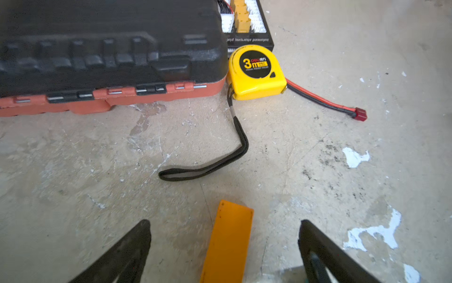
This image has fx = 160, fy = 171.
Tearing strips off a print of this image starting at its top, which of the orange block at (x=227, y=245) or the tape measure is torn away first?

the tape measure

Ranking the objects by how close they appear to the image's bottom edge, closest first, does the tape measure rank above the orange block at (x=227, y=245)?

no

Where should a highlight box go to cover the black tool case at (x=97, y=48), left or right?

left

